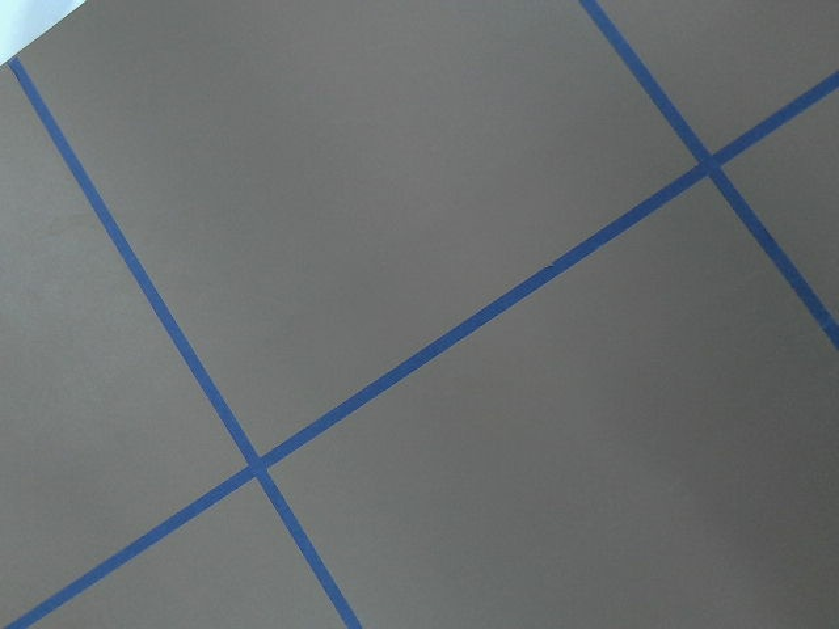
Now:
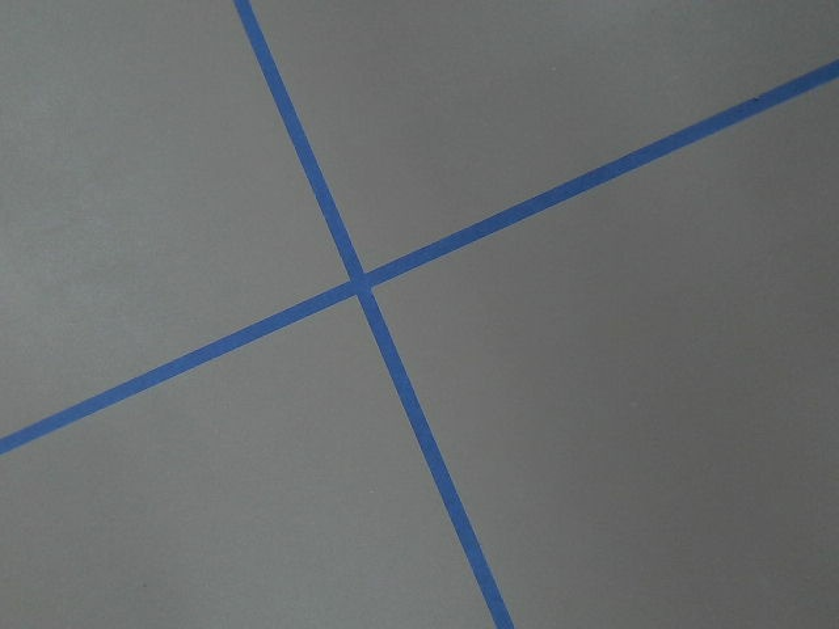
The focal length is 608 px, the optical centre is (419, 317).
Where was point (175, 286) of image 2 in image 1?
[100, 493]
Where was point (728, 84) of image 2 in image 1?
[529, 254]
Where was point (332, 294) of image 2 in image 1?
[234, 480]
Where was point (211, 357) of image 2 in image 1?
[142, 549]
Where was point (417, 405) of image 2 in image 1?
[320, 564]
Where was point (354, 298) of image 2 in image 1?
[254, 480]
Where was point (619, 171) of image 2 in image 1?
[453, 340]
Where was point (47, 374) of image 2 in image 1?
[6, 585]
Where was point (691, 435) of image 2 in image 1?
[547, 554]
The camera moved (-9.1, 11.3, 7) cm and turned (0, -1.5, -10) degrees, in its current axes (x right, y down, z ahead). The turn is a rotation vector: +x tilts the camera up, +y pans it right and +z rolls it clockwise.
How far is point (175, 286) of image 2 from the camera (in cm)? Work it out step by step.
In image 1: (100, 493)
Lens distortion: small
With the camera's turn undone = (100, 493) rotated by (0, 1.5, 10) degrees = (95, 435)
Parallax in y = 435 − 286 = 149 px
Pixels from centre = 435 − 317 = 118 px
Depth = (focal length × move down − pixels from centre × move ahead) ÷ parallax = (608 × 11.3 − 118 × 7) ÷ 149 = (6870.4 − 826) ÷ 149 = 6044.4 ÷ 149 = 40.6 cm
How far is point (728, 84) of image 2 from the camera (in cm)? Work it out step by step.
In image 1: (529, 254)
Lens distortion: small
With the camera's turn undone = (529, 254) rotated by (0, 1.5, 10) degrees = (555, 275)
Parallax in y = 275 − 84 = 191 px
Pixels from centre = 275 − 317 = -42 px
Depth = (focal length × move down − pixels from centre × move ahead) ÷ parallax = (608 × 11.3 − (-42) × 7) ÷ 191 = (6870.4 − (-294)) ÷ 191 = 7164.4 ÷ 191 = 37.5 cm
